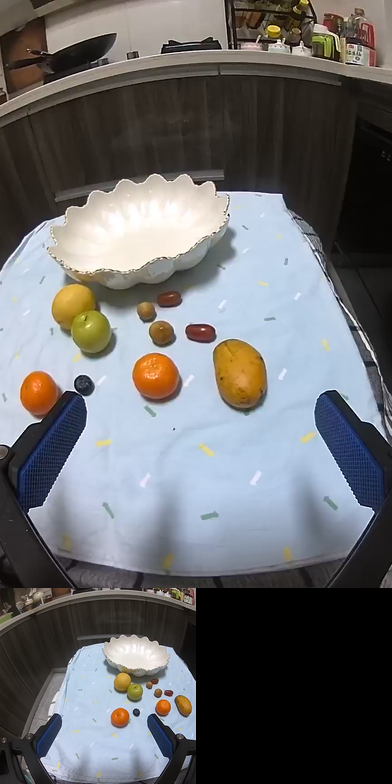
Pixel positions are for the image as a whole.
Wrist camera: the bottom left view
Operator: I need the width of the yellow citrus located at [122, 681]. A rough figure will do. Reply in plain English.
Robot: About 5 cm.
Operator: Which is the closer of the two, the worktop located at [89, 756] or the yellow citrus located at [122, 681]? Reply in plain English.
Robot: That's the worktop.
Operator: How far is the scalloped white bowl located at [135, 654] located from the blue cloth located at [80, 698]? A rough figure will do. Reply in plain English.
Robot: 33 cm or so.
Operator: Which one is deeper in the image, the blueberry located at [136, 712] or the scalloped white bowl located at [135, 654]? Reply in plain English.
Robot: Farther: the scalloped white bowl
